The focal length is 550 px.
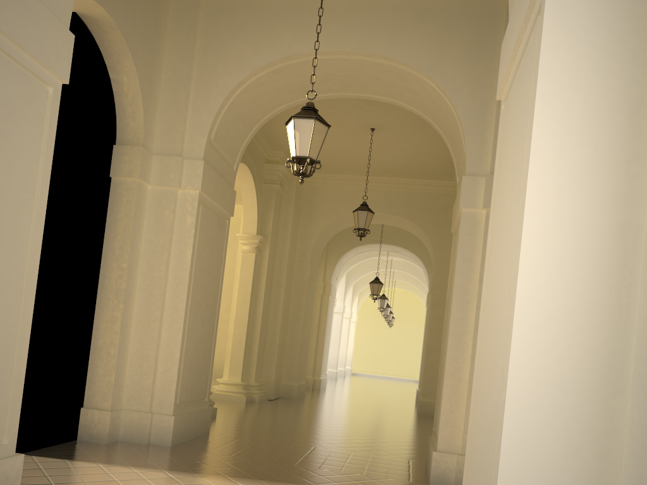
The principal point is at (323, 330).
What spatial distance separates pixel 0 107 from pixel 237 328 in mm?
10263

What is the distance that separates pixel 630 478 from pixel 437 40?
663cm

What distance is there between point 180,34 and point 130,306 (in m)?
3.90

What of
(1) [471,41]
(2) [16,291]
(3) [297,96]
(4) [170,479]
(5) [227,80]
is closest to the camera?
(2) [16,291]

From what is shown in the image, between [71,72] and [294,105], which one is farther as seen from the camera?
[294,105]

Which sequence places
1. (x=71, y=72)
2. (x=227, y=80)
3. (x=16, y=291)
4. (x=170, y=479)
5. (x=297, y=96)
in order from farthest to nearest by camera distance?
1. (x=297, y=96)
2. (x=227, y=80)
3. (x=71, y=72)
4. (x=170, y=479)
5. (x=16, y=291)

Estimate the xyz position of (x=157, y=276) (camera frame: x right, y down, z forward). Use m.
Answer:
(-2.30, -0.75, 7.67)

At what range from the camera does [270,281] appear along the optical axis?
1493cm

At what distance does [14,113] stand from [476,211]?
5.23 m

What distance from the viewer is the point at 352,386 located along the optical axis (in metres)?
24.8

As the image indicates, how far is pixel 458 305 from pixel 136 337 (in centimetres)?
439

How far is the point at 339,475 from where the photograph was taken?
23.0 feet

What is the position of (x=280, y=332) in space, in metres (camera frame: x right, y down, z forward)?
(-1.19, 0.05, 15.25)

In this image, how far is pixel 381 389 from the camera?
24.8 metres

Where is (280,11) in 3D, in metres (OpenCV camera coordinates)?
(-0.59, -4.44, 7.69)

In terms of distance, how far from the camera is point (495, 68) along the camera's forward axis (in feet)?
23.6

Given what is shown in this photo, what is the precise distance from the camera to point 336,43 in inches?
297

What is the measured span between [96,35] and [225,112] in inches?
74.3

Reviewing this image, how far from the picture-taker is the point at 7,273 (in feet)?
14.1

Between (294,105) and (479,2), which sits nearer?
(479,2)

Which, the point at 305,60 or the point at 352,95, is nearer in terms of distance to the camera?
the point at 305,60

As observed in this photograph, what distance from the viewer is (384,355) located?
42203mm

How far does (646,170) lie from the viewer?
2625mm
